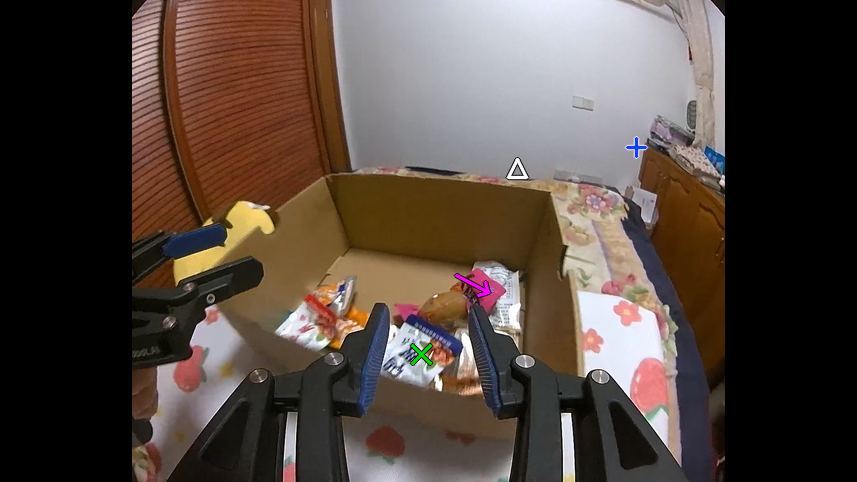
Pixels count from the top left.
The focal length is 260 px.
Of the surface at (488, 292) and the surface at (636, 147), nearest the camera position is the surface at (488, 292).
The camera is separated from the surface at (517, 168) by 191 cm.
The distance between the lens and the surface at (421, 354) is 23 cm.
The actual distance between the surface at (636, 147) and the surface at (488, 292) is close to 212 cm.
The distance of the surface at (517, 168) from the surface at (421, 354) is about 196 cm.
